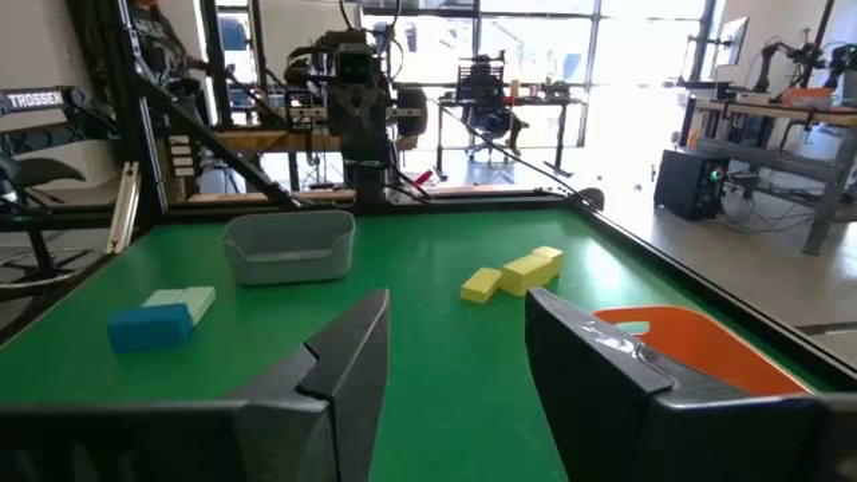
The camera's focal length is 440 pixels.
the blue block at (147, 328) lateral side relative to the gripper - Left
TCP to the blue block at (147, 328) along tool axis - 24.0 cm
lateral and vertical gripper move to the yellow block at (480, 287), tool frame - Right 4.8 cm / down 16.6 cm
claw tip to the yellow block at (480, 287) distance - 38.5 cm
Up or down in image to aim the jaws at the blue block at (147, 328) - Down
